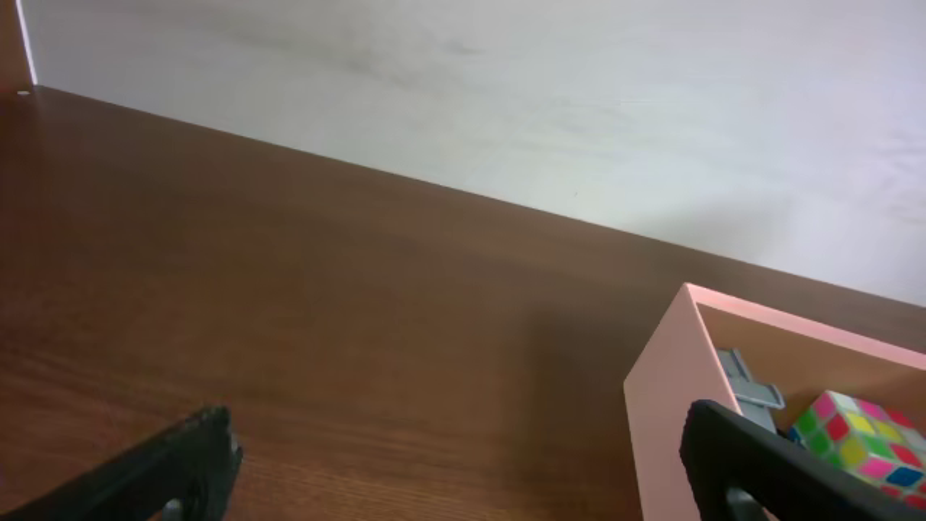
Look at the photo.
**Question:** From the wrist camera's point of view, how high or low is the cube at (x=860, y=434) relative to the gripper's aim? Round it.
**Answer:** down by 15 cm

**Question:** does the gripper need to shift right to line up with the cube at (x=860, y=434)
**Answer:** yep

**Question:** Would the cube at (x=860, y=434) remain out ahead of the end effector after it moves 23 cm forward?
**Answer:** nope

